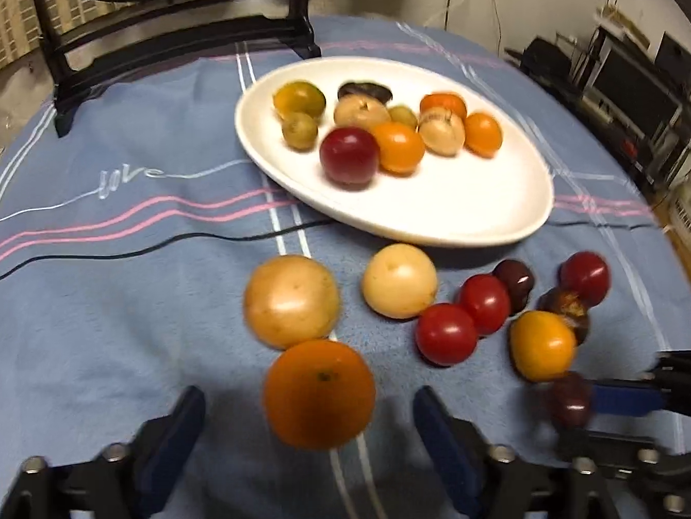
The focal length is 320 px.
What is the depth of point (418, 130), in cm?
21.1
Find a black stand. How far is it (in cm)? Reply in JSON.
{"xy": [129, 59], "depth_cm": 27.8}
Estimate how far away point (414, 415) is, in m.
0.109
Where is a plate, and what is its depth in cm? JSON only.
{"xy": [461, 201], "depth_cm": 19.9}
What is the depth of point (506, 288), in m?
0.151
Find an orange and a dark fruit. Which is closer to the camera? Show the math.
Orange: pixel (318, 390), depth ≈ 11.0 cm
Dark fruit: pixel (515, 276), depth ≈ 15.0 cm
Depths: 11.0 < 15.0
Closer to the camera: orange
